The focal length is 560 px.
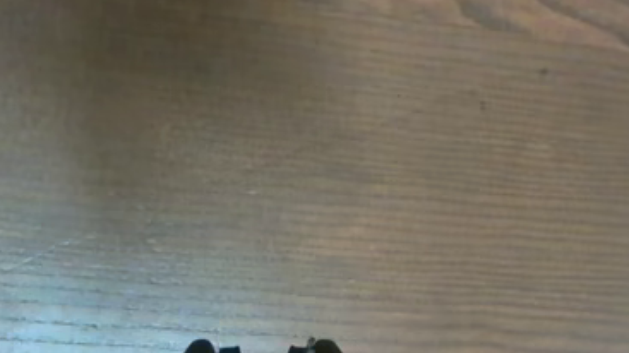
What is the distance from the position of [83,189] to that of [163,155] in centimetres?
3.3

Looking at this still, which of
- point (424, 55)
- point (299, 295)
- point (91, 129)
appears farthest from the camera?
point (424, 55)

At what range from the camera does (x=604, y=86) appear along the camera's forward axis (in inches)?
11.44

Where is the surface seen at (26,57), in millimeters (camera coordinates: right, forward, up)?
(-108, 200, 45)

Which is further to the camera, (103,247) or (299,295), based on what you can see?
(299,295)

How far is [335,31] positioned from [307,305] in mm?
118

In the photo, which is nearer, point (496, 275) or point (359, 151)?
point (359, 151)

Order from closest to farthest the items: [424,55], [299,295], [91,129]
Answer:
[91,129]
[299,295]
[424,55]

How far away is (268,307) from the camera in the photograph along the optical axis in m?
0.23

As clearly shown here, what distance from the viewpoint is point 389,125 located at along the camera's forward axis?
9.86 inches

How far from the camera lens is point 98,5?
0.21 meters

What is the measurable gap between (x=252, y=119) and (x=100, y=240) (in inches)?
3.05

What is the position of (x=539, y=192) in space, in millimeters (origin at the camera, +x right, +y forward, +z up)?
(107, 277, -8)

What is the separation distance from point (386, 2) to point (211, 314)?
0.506ft

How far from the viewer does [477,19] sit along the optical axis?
0.27 m

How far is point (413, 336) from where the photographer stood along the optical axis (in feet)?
0.83

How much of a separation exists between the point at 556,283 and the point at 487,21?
0.427 feet

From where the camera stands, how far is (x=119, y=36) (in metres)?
0.21

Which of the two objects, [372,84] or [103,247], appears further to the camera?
[372,84]

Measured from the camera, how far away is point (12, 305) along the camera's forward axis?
197mm

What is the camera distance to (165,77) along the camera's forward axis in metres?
0.22

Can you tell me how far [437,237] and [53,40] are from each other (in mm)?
182

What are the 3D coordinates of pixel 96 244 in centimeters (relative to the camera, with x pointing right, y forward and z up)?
(-8.4, 20.8, -2.6)
